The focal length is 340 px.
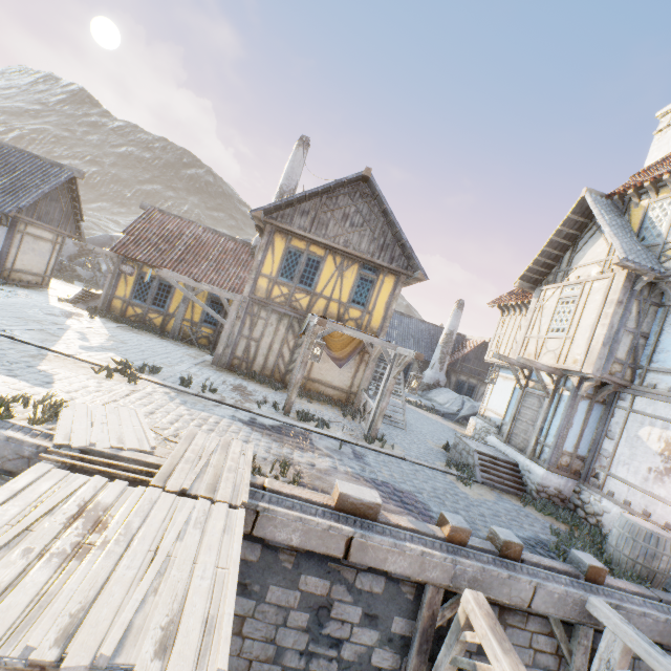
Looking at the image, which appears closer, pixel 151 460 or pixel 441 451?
pixel 151 460

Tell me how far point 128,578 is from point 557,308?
517 inches

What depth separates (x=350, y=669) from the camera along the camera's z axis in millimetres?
5004

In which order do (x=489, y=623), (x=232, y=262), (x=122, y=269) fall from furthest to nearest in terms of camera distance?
(x=232, y=262), (x=122, y=269), (x=489, y=623)

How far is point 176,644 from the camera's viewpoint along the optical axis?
242 cm

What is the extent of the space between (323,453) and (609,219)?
1081 cm

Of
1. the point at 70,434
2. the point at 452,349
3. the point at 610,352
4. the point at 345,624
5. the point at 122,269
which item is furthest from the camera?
the point at 452,349

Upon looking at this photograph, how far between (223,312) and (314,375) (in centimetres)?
557

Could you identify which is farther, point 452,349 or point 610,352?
point 452,349

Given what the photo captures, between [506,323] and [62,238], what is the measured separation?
23201 mm

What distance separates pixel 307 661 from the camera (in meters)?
4.92

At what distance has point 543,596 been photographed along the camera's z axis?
5359 mm

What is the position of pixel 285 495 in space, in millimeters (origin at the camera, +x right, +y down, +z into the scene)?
(-781, 2508, 5262)

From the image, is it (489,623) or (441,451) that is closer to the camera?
(489,623)

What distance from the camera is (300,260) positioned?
1327 cm

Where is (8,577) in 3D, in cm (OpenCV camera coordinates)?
(-241, 178, 247)

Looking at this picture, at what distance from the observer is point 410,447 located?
11.1 metres

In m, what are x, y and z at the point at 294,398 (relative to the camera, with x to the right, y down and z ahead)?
(-1.21, 1.85, 9.80)

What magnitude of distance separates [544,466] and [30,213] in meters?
22.6

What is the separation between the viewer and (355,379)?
13758 millimetres

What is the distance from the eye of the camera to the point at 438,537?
5.57 m

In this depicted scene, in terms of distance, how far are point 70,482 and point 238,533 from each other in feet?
6.33

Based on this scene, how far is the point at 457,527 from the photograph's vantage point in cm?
559
